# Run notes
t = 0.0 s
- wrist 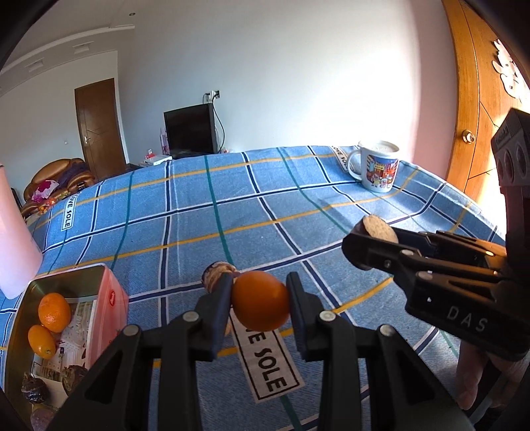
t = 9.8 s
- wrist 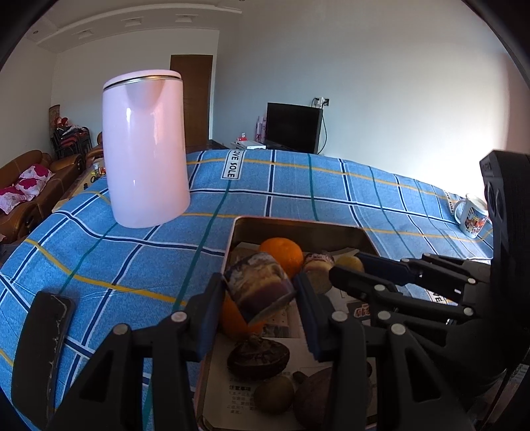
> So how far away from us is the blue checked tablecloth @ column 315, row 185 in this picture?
14.9 inches
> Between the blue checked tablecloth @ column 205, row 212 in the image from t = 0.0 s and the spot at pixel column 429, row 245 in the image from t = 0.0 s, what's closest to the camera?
the spot at pixel column 429, row 245 in the image from t = 0.0 s
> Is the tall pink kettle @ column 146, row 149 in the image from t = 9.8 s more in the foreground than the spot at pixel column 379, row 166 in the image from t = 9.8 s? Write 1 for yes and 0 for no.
1
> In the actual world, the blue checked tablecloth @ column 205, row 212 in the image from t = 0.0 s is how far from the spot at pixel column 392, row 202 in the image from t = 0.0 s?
13.6 inches
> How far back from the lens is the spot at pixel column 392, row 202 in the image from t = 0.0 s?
13.2 inches
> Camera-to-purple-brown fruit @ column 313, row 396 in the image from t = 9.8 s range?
3.0 inches
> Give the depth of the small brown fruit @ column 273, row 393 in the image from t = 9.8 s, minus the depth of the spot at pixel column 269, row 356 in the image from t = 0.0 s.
-1.7 inches
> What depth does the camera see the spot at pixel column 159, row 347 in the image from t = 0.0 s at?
2.5 inches
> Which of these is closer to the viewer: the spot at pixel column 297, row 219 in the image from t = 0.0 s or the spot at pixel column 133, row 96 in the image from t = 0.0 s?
the spot at pixel column 297, row 219 in the image from t = 0.0 s
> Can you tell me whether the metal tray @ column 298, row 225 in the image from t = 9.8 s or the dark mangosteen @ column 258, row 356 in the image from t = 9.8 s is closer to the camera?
the dark mangosteen
